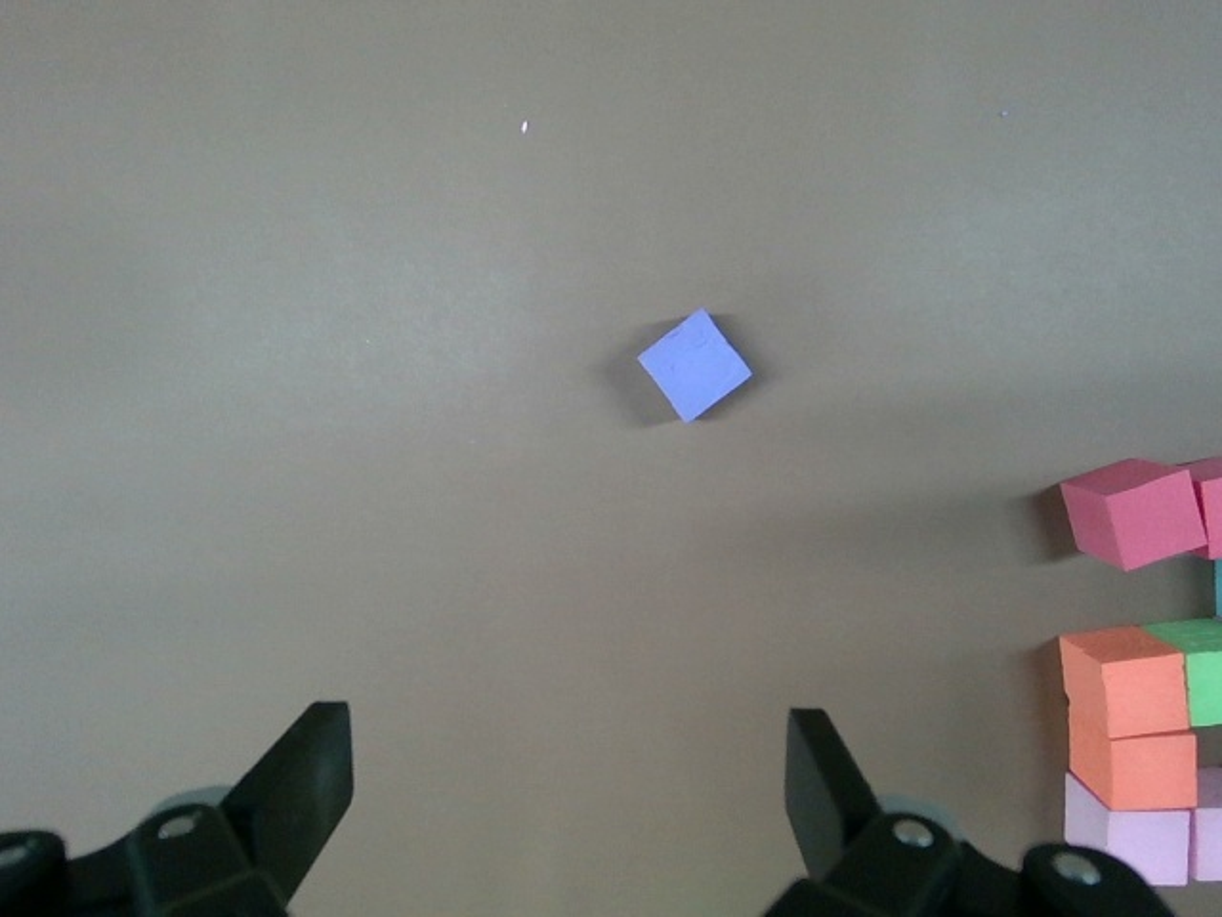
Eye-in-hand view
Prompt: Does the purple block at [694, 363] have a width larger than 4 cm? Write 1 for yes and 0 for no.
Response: 1

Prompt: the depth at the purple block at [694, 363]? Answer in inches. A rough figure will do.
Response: That's 21 in.

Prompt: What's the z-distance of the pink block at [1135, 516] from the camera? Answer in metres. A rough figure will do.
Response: Estimated at 0.53 m.

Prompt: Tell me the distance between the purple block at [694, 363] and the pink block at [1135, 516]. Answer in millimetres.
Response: Best guess: 338 mm.

